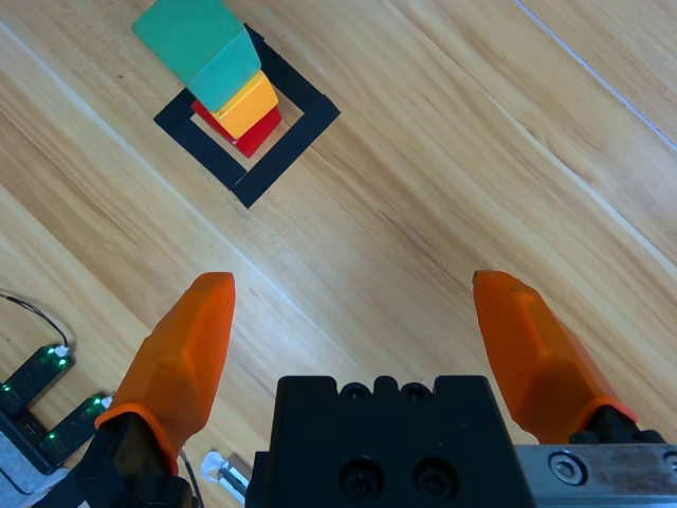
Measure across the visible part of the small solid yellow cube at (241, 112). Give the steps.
Actual size ~ 3.8 cm
Opposite edges: (224, 128), (271, 85)
Size in pixels = sqrt((271 - 224)**2 + (128 - 85)**2) = 64 px
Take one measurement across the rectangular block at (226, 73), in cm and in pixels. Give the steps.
Actual size ~ 3.9 cm
Opposite edges: (200, 101), (253, 47)
Size in pixels = sqrt((253 - 200)**2 + (101 - 47)**2) = 76 px
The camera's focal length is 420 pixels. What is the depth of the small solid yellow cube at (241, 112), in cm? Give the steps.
Distance from the camera = focal length * actual size / size in pixels = 420 * 3.8 / 64 = 24.9 cm
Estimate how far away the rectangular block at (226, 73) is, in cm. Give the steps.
Distance from the camera = focal length * actual size / size in pixels = 420 * 3.9 / 76 = 21.6 cm
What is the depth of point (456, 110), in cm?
31.4
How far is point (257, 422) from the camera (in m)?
0.315
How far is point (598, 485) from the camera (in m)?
0.070
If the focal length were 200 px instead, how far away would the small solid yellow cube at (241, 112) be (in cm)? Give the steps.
Distance from the camera = focal length * actual size / size in pixels = 200 * 3.8 / 64 = 11.9 cm
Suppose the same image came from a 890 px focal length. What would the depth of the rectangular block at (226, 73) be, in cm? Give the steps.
Distance from the camera = focal length * actual size / size in pixels = 890 * 3.9 / 76 = 45.7 cm
